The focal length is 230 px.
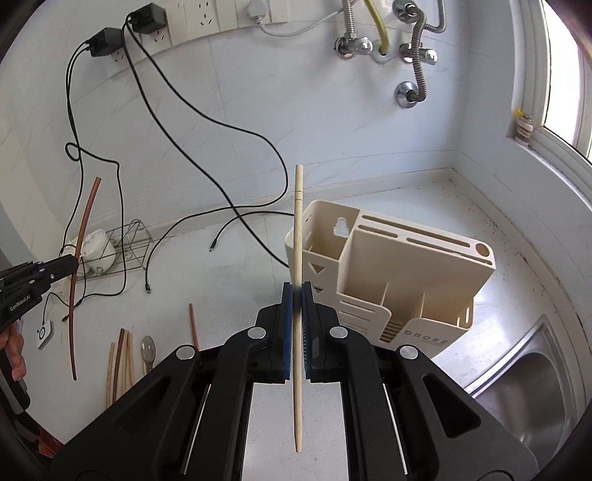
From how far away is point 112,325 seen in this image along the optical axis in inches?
12.88

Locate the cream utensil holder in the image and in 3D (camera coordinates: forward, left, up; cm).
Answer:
(407, 281), at (22.1, -12.2, -5.1)

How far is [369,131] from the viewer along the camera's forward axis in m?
0.441

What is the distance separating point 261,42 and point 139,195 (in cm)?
40.8

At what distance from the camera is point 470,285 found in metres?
0.181

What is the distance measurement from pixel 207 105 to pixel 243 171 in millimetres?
160

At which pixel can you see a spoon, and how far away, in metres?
(148,350), 0.284 metres

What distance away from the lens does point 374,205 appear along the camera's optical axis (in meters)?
0.504

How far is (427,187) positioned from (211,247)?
0.572 metres

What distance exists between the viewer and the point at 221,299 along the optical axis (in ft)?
1.205

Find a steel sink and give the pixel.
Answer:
[529,400]

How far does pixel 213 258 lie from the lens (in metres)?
0.439

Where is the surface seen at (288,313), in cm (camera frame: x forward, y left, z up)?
(9.6, 0.3, -3.5)

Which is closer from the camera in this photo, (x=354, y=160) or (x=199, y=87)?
(x=199, y=87)

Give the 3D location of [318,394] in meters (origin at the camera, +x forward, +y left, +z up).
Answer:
(0.241, -0.032, -0.208)

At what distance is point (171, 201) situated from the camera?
1.509 feet

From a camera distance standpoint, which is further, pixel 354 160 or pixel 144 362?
pixel 354 160

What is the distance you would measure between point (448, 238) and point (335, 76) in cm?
34.8

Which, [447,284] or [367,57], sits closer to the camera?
[447,284]

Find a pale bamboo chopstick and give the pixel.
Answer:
[298,229]

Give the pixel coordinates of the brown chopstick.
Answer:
(81,236)

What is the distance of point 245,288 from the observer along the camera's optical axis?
14.98 inches
